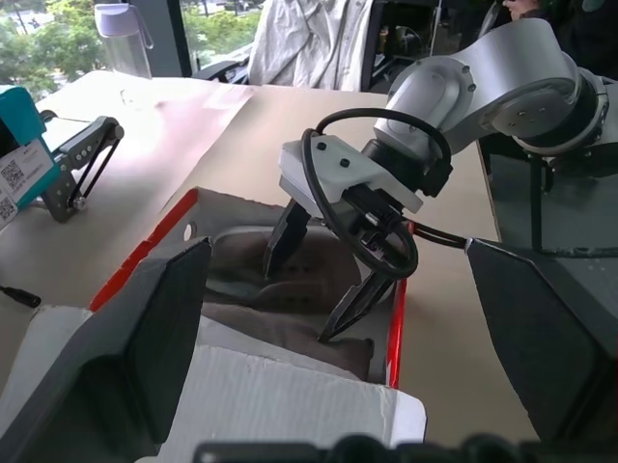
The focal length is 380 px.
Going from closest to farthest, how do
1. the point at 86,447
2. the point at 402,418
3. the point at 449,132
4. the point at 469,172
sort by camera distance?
the point at 86,447
the point at 402,418
the point at 449,132
the point at 469,172

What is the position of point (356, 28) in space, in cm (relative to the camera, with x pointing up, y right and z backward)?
(54.4, 12.9, -101.1)

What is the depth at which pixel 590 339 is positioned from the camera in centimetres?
6.0

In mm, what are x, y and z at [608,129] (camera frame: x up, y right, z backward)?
(76, 224, -281)

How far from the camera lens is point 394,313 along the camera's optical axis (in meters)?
0.256

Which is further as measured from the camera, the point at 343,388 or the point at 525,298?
the point at 343,388

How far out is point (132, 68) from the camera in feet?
2.049

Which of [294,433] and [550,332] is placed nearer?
[550,332]

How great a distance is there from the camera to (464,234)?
0.411 meters

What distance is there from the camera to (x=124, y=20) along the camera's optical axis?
56.8cm

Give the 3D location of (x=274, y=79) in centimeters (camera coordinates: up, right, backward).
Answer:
(43.9, -9.6, -109.5)

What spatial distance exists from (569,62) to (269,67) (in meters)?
0.954

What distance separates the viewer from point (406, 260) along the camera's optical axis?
0.737ft

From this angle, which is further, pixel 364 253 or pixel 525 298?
pixel 364 253

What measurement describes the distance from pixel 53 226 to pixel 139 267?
41.7 centimetres

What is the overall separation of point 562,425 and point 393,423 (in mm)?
150

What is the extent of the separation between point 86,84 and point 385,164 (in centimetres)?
71.2

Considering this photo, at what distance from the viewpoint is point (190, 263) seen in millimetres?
88

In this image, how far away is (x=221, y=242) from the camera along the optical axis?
340 mm

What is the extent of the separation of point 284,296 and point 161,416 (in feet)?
0.823

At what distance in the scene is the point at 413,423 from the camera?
18.7 cm

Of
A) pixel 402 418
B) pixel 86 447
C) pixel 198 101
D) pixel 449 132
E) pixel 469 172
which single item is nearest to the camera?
pixel 86 447

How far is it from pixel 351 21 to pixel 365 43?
69 mm
